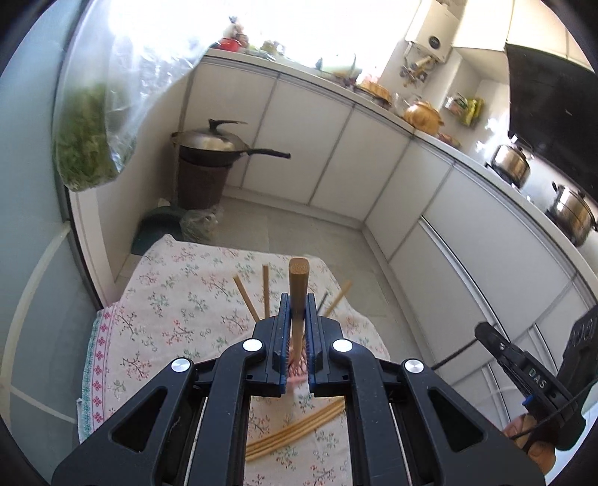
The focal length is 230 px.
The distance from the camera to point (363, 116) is 1036 mm.
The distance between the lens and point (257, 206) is 1320 mm.
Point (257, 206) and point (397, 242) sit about 815 mm from each other.
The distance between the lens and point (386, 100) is 1095 mm.
